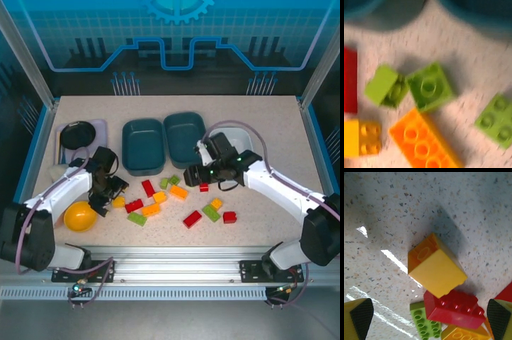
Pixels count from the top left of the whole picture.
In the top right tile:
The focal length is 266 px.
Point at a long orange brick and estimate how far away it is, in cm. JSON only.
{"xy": [424, 149], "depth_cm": 21.6}
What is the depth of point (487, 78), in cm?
22.2
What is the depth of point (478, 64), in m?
0.225
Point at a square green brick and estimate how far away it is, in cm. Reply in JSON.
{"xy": [502, 120], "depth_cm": 19.7}
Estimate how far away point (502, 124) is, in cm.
19.7
